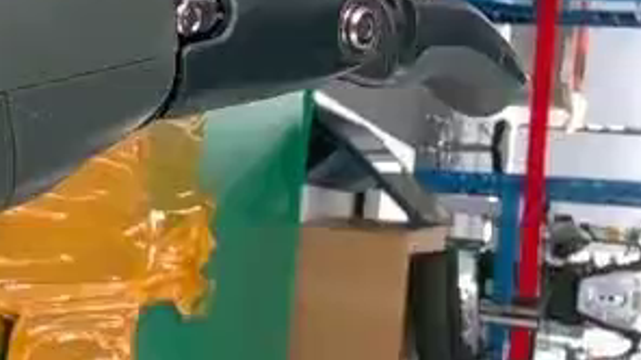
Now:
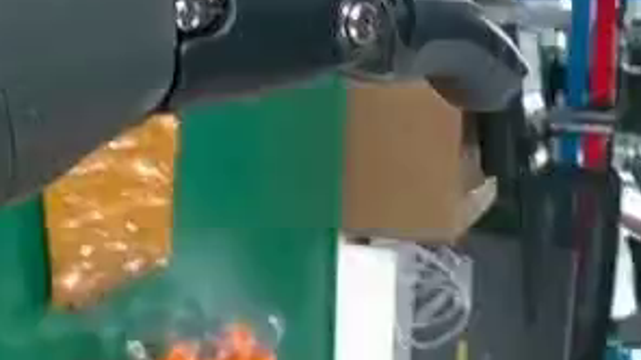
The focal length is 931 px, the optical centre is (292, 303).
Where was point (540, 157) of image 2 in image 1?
out of view
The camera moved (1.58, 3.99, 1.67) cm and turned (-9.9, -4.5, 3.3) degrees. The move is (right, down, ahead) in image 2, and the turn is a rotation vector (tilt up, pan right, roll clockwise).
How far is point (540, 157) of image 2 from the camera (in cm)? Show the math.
Same point in image 1: out of view, so can't triangulate
Estimated depth ≈ 88.1 cm
